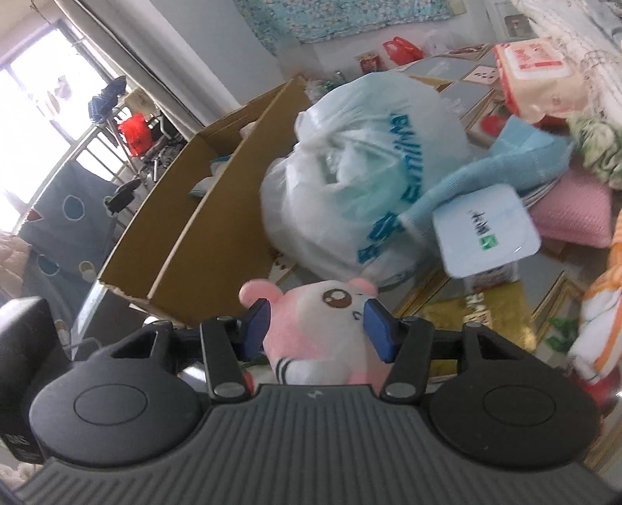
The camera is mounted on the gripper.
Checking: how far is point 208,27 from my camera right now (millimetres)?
Close to 1277 millimetres.
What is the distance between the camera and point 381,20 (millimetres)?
It's 1318 millimetres away.
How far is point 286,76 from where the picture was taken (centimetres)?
Looks like 182.3 centimetres.
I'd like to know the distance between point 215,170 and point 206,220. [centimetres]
Approximately 32.8 centimetres.
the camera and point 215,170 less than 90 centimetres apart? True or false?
true
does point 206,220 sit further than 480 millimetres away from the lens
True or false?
false
